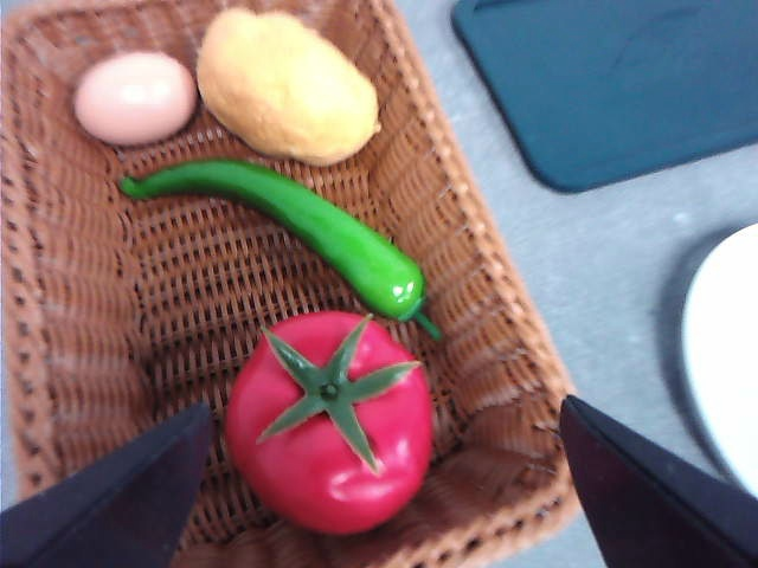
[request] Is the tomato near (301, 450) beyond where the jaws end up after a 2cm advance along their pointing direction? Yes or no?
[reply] Yes.
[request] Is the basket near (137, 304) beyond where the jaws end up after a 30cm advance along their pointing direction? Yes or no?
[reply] No.
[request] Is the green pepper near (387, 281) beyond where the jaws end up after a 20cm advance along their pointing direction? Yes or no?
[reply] No.
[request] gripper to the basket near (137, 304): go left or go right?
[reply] Left.
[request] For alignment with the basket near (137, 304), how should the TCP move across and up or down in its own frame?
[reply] 12.1cm to the left / 2.9cm down.
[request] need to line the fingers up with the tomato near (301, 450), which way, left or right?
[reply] Left.
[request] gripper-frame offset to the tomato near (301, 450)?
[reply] 3.0cm to the left / 4.4cm down / 4.4cm forward.
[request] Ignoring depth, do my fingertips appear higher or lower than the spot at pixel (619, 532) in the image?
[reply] Higher.
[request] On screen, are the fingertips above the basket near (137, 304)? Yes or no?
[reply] No.
